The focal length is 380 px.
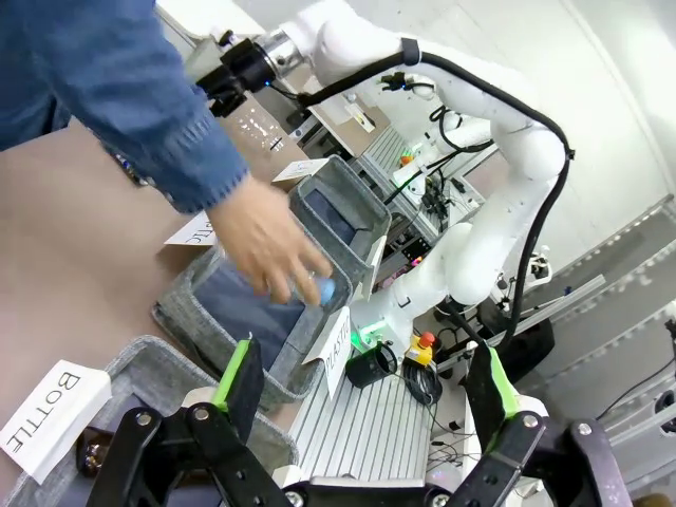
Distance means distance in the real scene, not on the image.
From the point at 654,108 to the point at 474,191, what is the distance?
1841mm

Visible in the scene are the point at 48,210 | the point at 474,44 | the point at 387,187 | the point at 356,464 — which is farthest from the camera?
the point at 474,44

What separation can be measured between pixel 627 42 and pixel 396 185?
2421 mm

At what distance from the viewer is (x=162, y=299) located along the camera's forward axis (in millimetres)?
455

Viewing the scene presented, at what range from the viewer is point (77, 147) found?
508 millimetres

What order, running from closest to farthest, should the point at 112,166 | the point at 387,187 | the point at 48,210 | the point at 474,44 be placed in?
the point at 48,210 → the point at 112,166 → the point at 387,187 → the point at 474,44

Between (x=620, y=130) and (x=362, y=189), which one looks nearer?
(x=362, y=189)

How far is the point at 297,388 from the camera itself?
52.4 cm

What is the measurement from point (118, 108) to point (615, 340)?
351.4 cm

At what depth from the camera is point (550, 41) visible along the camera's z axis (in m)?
2.274

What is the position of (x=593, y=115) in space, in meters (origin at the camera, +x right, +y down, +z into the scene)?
(2.026, -1.293, 2.482)

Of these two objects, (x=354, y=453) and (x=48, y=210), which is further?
(x=354, y=453)

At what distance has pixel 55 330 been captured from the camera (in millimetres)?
353

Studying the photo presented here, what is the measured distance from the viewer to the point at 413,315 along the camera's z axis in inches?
39.28

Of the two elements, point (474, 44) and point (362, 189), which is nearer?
point (362, 189)

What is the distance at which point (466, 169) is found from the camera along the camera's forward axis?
264.9 centimetres

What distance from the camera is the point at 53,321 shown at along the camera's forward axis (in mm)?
357

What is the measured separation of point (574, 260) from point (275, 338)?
11.419 feet

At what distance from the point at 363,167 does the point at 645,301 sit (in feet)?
8.763

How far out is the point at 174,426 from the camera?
8.9 cm

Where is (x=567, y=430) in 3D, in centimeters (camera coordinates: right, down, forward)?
(6.2, 4.4, 8.9)

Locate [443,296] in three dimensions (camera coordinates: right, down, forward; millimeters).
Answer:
(245, 57, 935)

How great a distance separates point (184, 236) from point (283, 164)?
45.9 cm
